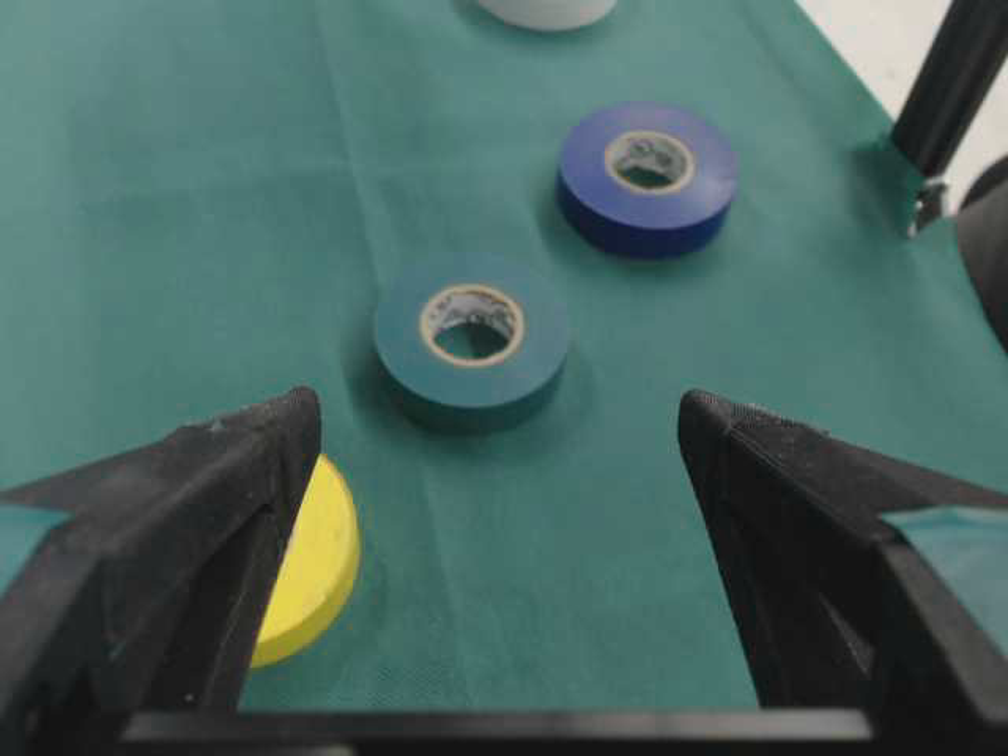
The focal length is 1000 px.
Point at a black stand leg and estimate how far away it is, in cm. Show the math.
Location: (945, 81)
Edge pixels: (907, 96), (973, 124)
Size in pixels = sqrt((973 - 907)^2 + (124 - 96)^2) = 72 px
Physical size ≈ 2.7 cm
Depth = focal length * physical size / size in pixels = 1000 * 2.7 / 72 = 37.5 cm
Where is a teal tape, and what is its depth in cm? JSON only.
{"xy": [473, 344], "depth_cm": 38.0}
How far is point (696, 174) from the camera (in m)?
0.413
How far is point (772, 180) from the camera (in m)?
0.440
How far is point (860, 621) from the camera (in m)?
0.104
